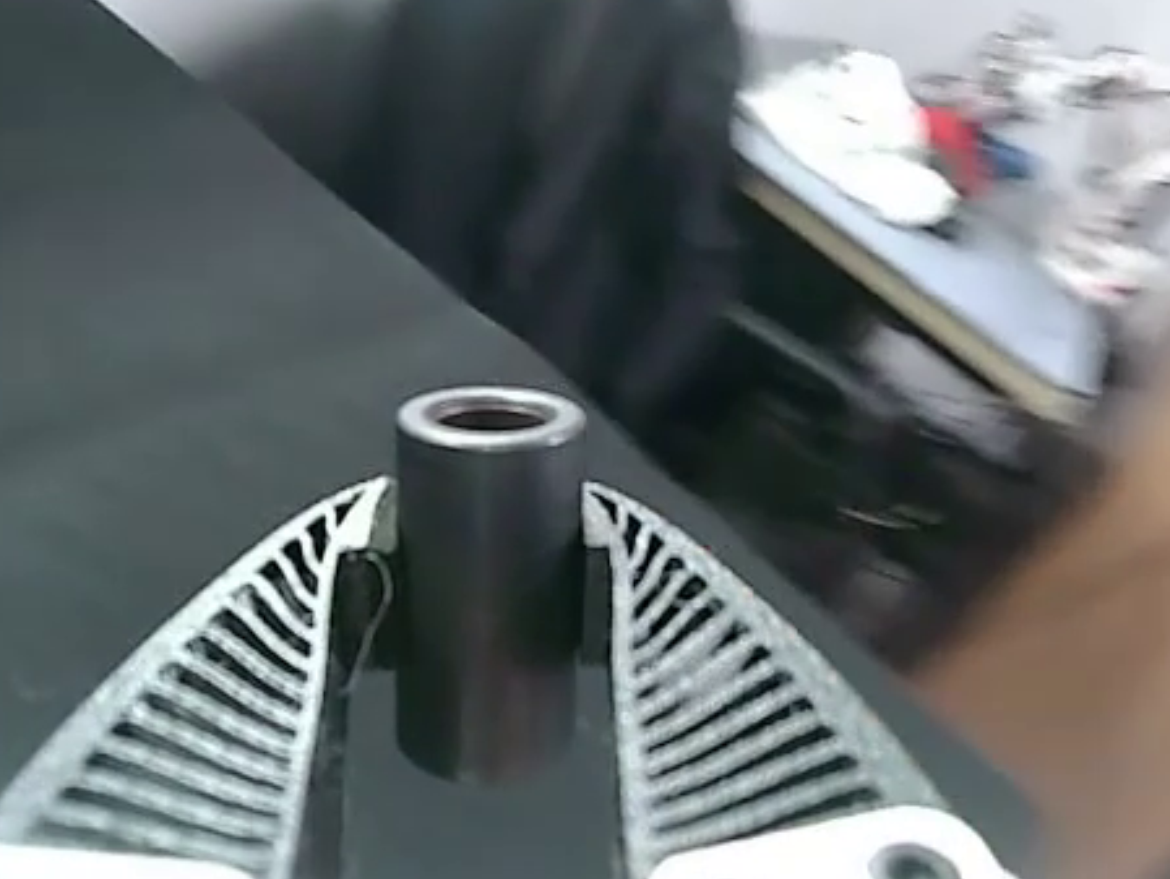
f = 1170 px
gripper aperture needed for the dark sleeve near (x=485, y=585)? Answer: 2.0 cm
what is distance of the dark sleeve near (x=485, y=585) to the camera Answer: 12.3 cm
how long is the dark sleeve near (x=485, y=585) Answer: 4.3 cm
